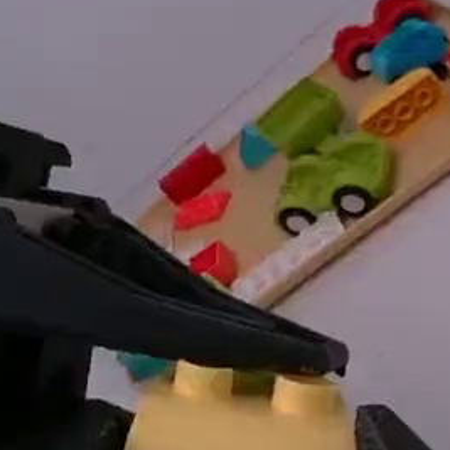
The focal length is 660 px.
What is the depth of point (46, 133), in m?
0.786
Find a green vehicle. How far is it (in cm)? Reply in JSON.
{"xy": [346, 177], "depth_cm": 45.8}
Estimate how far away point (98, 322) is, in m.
0.105
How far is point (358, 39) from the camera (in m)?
0.599
